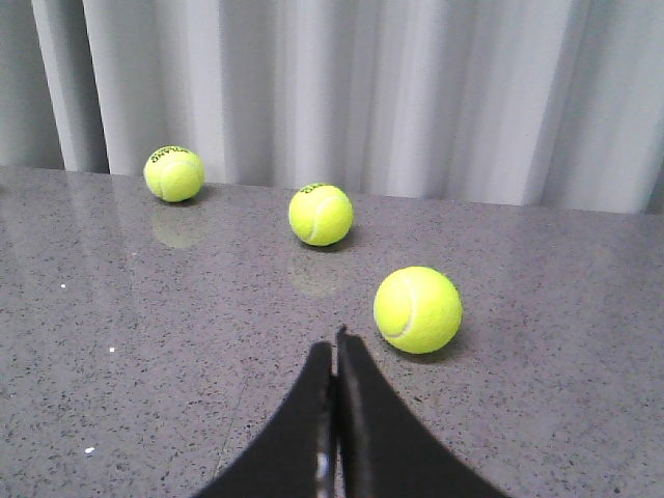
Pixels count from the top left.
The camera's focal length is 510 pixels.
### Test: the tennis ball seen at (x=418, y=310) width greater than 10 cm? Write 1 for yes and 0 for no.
0

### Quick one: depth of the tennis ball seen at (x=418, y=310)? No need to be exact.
Depth: 37 cm.

